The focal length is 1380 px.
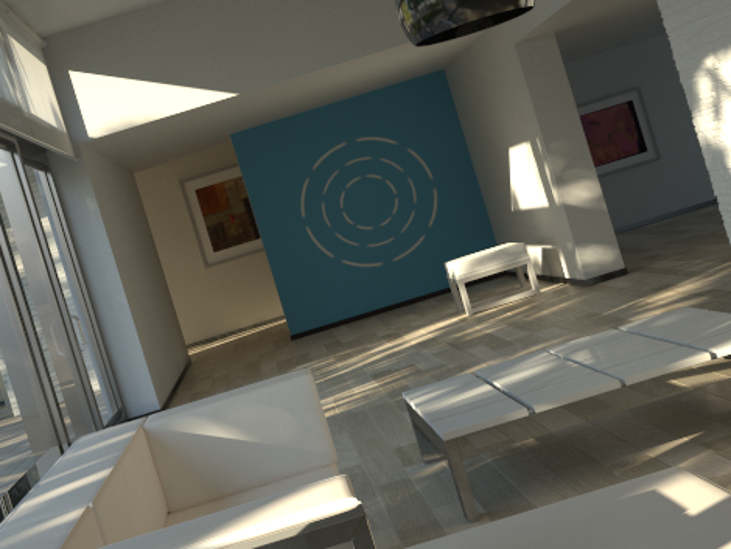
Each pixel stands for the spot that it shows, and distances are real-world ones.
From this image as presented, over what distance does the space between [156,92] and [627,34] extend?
537 centimetres

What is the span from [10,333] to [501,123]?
6697mm

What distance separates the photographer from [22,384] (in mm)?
6192

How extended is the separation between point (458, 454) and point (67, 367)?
4175 millimetres

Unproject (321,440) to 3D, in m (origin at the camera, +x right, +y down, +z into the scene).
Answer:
(-0.13, 0.50, 4.15)

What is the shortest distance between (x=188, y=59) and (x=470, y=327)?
9.71 ft

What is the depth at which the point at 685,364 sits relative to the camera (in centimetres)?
458

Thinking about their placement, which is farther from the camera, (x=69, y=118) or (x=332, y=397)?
(x=69, y=118)

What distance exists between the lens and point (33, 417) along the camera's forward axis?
20.4ft

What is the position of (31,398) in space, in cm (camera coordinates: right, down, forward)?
(-155, 58, 631)

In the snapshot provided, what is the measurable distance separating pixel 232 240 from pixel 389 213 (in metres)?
4.19

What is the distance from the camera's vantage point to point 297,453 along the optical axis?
4.15 metres

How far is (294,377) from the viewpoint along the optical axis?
4.18m

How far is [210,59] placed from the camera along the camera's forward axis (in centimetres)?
1053

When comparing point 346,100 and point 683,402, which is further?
point 346,100

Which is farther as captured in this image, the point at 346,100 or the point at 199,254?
the point at 199,254

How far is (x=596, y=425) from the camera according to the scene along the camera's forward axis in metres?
5.51

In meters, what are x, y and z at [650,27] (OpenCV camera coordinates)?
(2.77, -2.41, 13.68)

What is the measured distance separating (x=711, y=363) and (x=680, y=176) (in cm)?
1119

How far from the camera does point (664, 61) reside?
1541 centimetres

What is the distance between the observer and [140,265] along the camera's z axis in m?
12.6

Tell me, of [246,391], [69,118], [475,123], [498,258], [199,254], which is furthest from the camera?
[199,254]

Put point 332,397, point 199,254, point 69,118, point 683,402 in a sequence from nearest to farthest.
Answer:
point 683,402
point 332,397
point 69,118
point 199,254
